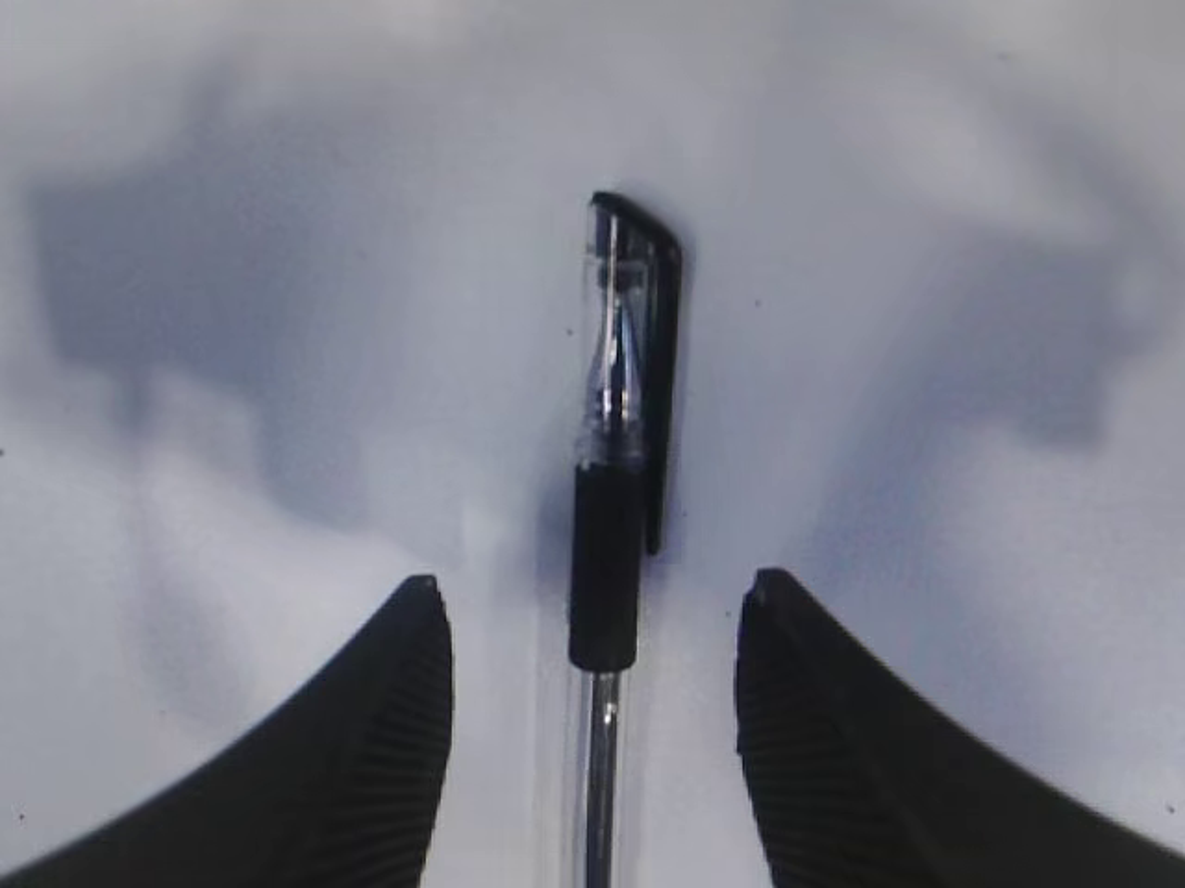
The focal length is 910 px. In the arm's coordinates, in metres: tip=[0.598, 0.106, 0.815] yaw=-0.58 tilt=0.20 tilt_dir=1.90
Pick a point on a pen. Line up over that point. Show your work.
Pen: pixel (610, 518)
Where the gripper would land: (596, 566)
Error right in the picture ≈ 0.001 m
Error up in the picture ≈ 0.007 m
Picture right, in the arm's axes = (cos(yaw), sin(yaw)) = (cos(-0.58), sin(-0.58)) = (0.836, -0.548)
Picture up, in the arm's axes = (-sin(yaw), cos(yaw)) = (0.548, 0.836)
Move = error right · picture right + error up · picture up = 0.001 · (0.836, -0.548) + 0.007 · (0.548, 0.836) = (0.005, 0.005) m
Goal = tip + move = (0.598, 0.106) + (0.005, 0.005) = (0.603, 0.111) m
Length of the move = √(0.005² + 0.005²) = 0.007 m
Already lined up (within 0.02 m)? 0.007 < 0.02, so yes
